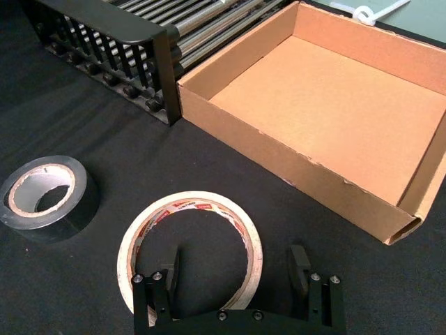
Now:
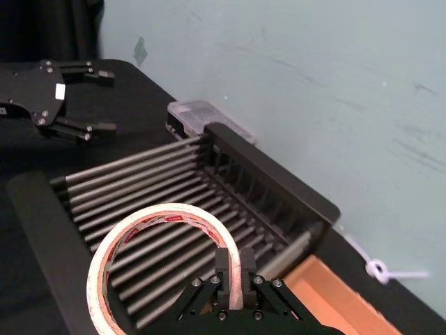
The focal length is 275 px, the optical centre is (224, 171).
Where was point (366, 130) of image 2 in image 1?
out of view
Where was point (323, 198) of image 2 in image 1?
out of view
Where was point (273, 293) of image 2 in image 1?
on the gripper
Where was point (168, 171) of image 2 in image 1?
out of view
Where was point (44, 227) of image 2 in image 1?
out of view
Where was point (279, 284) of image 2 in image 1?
on the gripper
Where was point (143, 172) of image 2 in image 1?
out of view
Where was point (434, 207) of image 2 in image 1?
out of view
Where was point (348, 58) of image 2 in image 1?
out of view
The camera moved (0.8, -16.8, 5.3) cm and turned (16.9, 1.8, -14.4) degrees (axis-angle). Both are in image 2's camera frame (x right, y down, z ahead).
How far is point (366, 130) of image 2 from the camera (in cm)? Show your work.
Same point in image 1: out of view, so can't triangulate
Estimated depth ≈ 33.1 cm
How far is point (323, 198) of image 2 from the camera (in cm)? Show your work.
Same point in image 1: out of view, so can't triangulate
Estimated depth ≈ 31.3 cm
